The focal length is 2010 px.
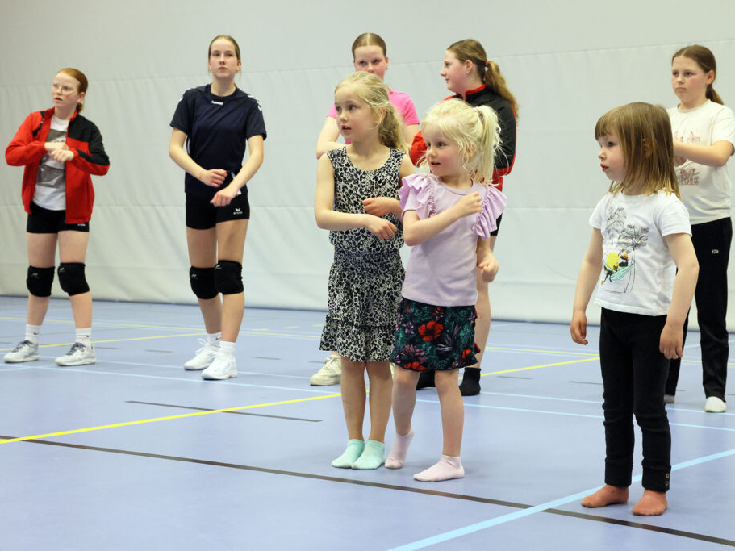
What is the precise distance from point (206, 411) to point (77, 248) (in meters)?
2.81

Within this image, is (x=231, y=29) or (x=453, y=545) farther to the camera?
(x=231, y=29)

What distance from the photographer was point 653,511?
4.54 m

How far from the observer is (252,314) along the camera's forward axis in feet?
51.8

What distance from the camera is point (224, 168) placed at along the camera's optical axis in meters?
9.29

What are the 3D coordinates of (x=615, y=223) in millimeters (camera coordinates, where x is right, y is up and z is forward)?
(597, 125, 4835)

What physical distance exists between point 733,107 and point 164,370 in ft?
16.2

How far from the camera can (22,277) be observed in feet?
62.6

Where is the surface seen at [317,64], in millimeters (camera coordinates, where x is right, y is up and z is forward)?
(-398, 1677, 15981)

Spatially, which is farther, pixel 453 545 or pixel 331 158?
pixel 331 158

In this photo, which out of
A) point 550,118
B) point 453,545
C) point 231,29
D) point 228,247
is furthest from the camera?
point 231,29

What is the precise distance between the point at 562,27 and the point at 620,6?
572 millimetres

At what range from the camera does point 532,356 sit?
10.8 metres

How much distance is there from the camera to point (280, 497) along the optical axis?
15.9 feet

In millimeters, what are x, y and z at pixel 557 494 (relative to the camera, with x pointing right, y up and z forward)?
(469, -541, 4941)

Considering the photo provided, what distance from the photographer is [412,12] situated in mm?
15037

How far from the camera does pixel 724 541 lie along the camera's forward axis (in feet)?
13.5

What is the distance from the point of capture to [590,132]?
45.0ft

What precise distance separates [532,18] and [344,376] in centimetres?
872

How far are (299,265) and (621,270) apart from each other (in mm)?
11682

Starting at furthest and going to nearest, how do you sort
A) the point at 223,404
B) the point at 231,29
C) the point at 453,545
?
the point at 231,29, the point at 223,404, the point at 453,545

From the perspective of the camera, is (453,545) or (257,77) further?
(257,77)

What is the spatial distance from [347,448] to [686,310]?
1441 millimetres
